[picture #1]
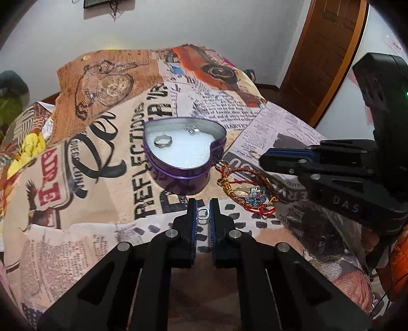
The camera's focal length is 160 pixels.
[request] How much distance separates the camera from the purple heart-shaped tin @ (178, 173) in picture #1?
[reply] 5.3in.
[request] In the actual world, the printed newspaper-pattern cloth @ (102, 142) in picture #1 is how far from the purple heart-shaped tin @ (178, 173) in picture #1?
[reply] 6.4in.
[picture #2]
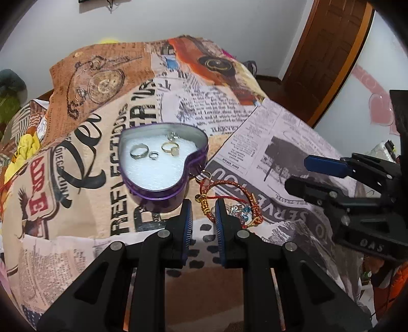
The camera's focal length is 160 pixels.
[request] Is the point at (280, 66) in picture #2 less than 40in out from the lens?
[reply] No.
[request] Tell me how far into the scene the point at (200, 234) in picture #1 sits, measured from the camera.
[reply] 4.9in.
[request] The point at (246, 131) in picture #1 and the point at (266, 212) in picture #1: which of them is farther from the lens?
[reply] The point at (246, 131) in picture #1.
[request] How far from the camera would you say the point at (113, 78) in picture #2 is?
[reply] 14.8in.
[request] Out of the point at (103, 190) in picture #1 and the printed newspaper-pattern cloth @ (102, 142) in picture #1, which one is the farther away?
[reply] The printed newspaper-pattern cloth @ (102, 142) in picture #1.
